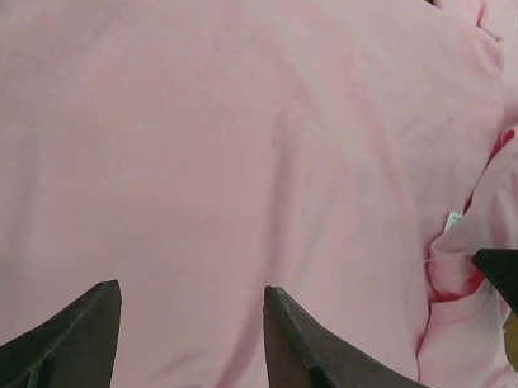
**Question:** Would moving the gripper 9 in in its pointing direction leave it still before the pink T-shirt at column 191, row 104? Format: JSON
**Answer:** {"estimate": false}

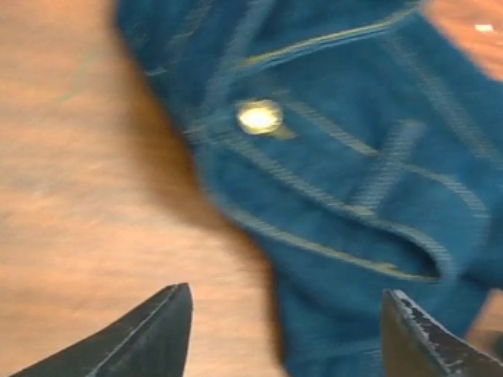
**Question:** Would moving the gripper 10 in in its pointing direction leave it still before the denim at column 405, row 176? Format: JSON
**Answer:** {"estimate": false}

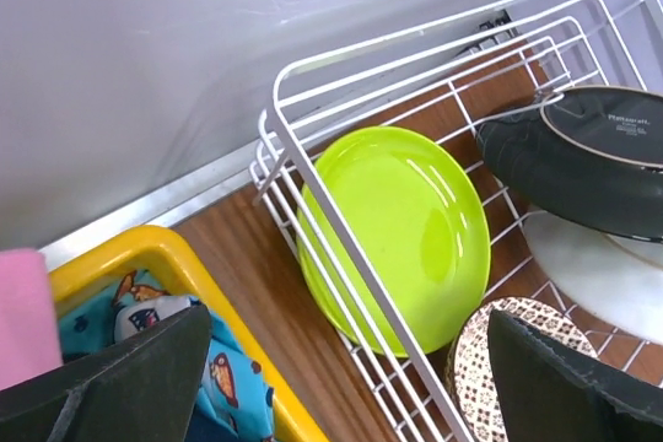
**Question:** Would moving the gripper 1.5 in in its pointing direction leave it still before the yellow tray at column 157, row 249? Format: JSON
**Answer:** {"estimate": true}

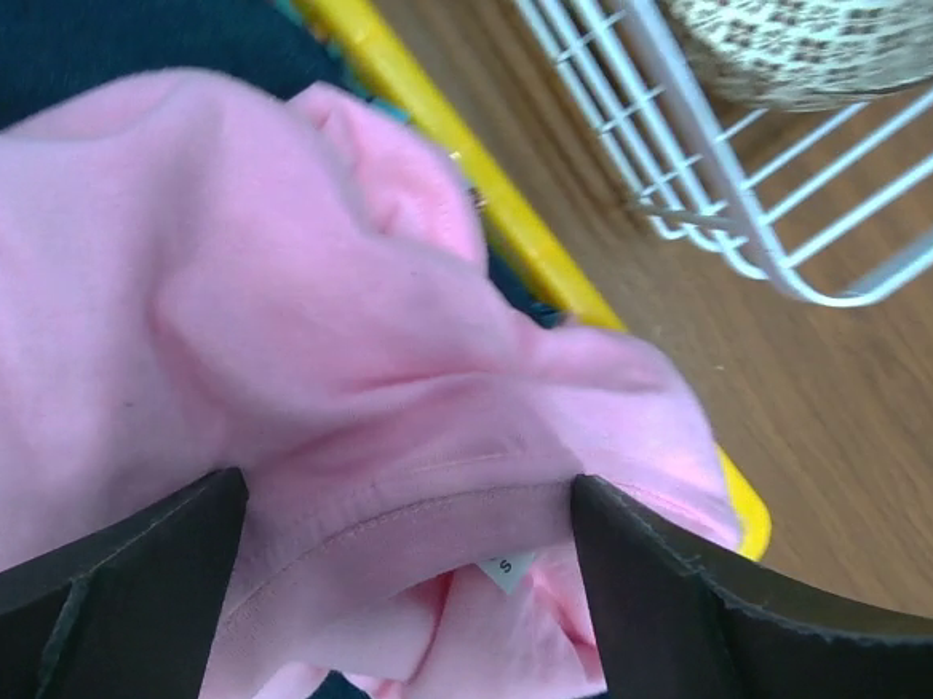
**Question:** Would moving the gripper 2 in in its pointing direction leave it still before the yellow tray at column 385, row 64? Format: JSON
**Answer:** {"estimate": true}

